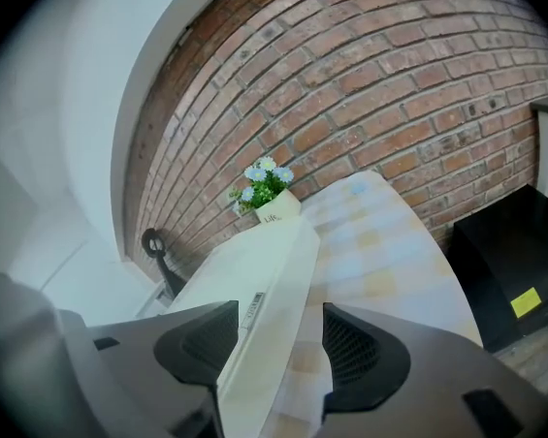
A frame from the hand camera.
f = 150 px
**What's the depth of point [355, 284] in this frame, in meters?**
0.140

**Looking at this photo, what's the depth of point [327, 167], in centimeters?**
38.0

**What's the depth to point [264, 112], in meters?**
0.355

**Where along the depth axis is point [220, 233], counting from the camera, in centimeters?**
66.8

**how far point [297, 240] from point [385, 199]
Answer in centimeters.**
17.6

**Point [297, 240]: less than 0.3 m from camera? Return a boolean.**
true

